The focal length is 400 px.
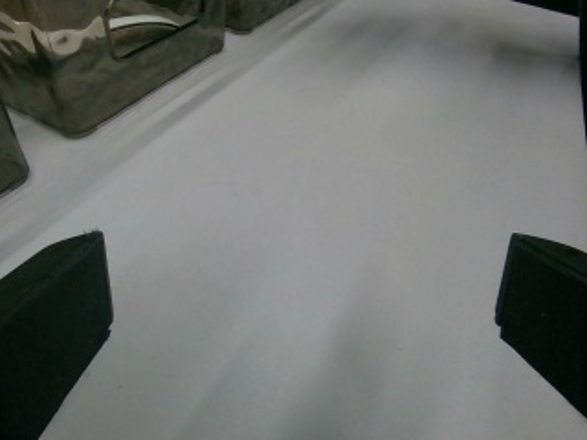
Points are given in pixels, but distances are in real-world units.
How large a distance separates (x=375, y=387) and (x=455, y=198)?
0.120 metres

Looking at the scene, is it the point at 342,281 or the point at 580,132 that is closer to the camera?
the point at 342,281

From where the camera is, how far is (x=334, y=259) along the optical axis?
17.9 cm

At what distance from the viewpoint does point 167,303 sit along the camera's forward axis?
0.497ft

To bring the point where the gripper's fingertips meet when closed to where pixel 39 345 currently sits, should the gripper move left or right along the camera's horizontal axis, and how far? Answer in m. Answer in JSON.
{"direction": "left", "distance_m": 0.045}

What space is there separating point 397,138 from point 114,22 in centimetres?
17.1

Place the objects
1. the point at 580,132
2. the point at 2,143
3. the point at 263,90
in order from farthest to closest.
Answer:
1. the point at 580,132
2. the point at 263,90
3. the point at 2,143

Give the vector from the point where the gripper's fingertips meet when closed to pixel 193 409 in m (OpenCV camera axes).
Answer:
(-0.035, 0.056, 0.014)

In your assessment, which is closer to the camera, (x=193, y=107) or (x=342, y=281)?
(x=342, y=281)

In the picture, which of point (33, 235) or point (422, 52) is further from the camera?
point (422, 52)

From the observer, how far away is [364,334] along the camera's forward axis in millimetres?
156

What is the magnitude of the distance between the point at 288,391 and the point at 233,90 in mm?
196

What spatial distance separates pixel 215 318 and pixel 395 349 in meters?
0.069

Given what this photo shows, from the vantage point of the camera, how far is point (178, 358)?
0.452ft

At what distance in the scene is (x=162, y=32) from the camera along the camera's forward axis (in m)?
0.227

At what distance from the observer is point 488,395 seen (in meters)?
0.147

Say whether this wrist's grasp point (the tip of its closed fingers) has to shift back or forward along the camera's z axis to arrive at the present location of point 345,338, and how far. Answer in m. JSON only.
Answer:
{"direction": "forward", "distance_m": 0.040}

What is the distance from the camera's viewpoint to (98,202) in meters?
0.180

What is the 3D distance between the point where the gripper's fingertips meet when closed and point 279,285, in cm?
5.7

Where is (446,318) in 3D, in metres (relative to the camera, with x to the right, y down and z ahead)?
(0.062, 0.040, 0.167)

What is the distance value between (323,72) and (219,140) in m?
0.116

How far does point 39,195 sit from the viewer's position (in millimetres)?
178

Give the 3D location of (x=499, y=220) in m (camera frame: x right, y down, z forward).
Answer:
(0.106, 0.000, 0.212)

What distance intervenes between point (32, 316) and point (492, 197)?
22.5 cm

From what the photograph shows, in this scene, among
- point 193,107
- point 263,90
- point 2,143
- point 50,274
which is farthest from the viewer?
point 263,90

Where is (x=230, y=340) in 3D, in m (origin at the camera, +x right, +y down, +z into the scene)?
(-0.024, 0.044, 0.146)

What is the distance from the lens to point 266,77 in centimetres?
27.9
